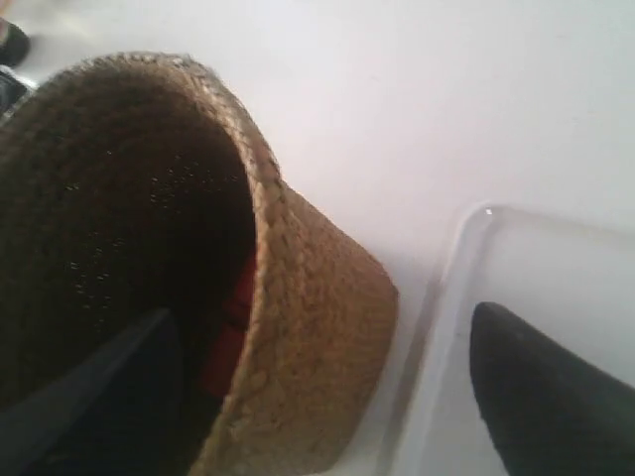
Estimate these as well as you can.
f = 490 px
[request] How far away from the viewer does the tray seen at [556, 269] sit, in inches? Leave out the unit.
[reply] 14.3
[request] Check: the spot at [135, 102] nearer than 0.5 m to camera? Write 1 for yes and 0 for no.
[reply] 1
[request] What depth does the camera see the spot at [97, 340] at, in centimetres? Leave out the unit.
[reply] 37.9
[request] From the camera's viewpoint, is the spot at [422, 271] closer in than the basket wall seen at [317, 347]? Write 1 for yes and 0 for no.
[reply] 0
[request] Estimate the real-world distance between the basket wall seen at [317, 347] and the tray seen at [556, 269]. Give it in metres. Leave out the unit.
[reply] 0.213
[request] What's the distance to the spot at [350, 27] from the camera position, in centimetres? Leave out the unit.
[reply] 51.4
